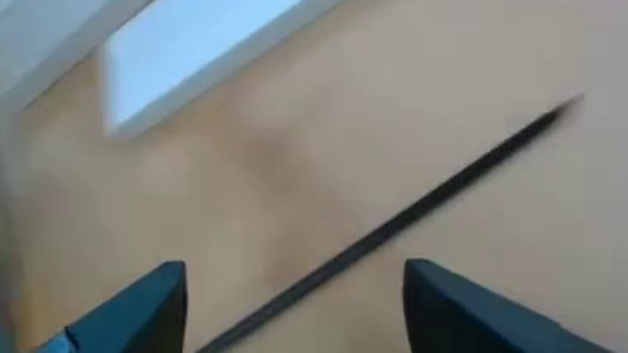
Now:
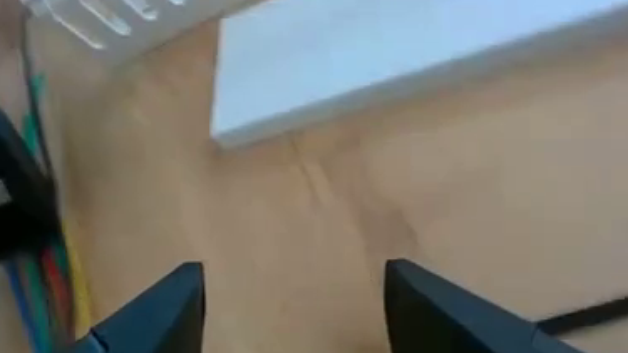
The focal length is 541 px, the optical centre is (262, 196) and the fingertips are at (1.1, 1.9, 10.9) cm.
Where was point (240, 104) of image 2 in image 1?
[136, 92]
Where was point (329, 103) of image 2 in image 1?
[215, 64]
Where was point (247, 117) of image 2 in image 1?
[143, 102]
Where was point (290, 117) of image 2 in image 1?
[182, 90]
